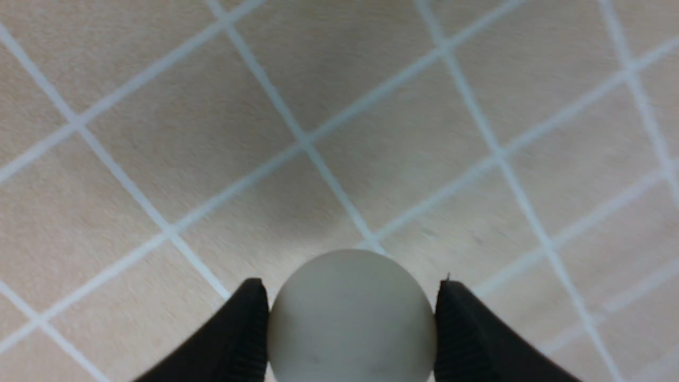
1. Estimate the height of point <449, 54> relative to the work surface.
~0.000 meters
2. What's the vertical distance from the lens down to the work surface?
~0.139 meters
